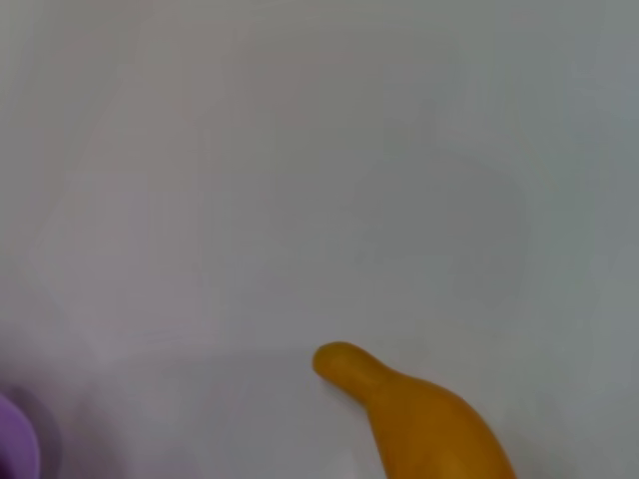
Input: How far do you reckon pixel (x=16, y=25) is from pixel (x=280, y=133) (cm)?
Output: 17.2 cm
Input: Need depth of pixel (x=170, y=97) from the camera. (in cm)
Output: 28.9 cm
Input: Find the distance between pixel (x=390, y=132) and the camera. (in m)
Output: 0.258 m
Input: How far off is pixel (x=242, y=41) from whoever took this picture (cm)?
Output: 29.4 cm
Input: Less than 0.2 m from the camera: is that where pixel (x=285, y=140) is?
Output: no
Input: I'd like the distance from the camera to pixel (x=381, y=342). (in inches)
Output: 8.7 in
